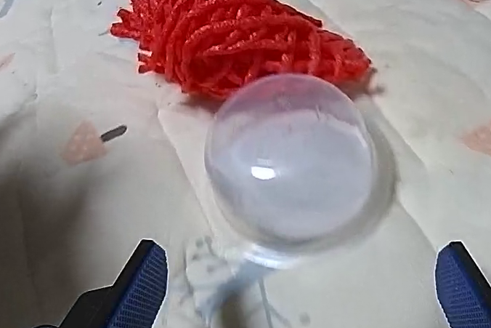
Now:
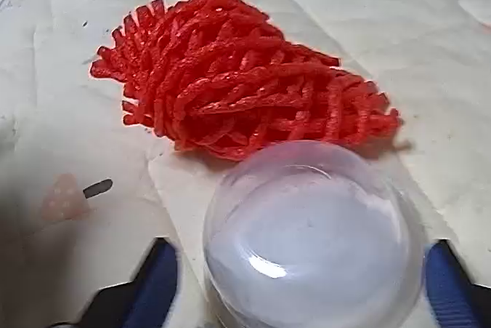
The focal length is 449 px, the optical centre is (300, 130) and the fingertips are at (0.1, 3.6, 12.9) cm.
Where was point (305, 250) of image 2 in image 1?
[290, 164]
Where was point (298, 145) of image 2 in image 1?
[284, 78]
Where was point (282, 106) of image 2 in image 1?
[270, 49]
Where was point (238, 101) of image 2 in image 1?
[234, 44]
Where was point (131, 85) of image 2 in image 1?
[146, 39]
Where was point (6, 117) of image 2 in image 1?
[28, 83]
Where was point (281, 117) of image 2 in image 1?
[270, 59]
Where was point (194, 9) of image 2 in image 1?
out of view
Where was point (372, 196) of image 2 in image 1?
[347, 125]
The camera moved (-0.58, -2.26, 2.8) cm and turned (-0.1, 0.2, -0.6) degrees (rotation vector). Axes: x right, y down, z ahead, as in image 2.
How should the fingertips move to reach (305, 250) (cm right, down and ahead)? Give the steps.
In image 1: (290, 164)
Lens distortion: small
Corrected for the turn = (290, 164) rotated by (0.1, -0.2, 0.6) degrees = (288, 163)
Parallax in y = 163 - 250 = -87 px
Pixels from centre = 163 - 130 = 33 px
Depth = (focal length * move down - pixels from centre * move ahead) / parallax = (449 * (-2.26) - 33 * 2.8) / (-87) = (-1014.74 - 92.4) / (-87) = -1107.14 / (-87) = 12.7 cm
Right of the camera = (x - centre x) * depth / focal length = (305 - 300) * 12.7 / 449 = 0.1 cm
Down from the camera = (y - centre y) * depth / focal length = (250 - 130) * 12.7 / 449 = 3.4 cm
From the fingertips = (right, down, depth) - fingertips = (0.1, 3.4, 12.7) - (0.1, 3.6, 12.9) = (0.0, -0.2, -0.2) cm
Would the fingertips close on that exact spot? yes
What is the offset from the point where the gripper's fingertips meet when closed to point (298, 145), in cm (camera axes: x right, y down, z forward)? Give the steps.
In image 1: (284, 78)
Lens distortion: small
Corrected for the turn = (284, 78) rotated by (0.1, -0.2, 0.6) degrees = (283, 77)
Parallax in y = 77 - 145 = -68 px
Pixels from centre = 77 - 130 = -53 px
Depth = (focal length * move down - pixels from centre * move ahead) / parallax = (449 * (-2.26) - (-53) * 2.8) / (-68) = (-1014.74 - (-148.4)) / (-68) = -866.34 / (-68) = 12.7 cm
Right of the camera = (x - centre x) * depth / focal length = (298 - 300) * 12.7 / 449 = -0.1 cm
Down from the camera = (y - centre y) * depth / focal length = (145 - 130) * 12.7 / 449 = 0.4 cm
From the fingertips = (right, down, depth) - fingertips = (-0.1, 0.4, 12.7) - (0.1, 3.6, 12.9) = (-0.2, -3.2, -0.2) cm
Would the fingertips close on that exact spot? no
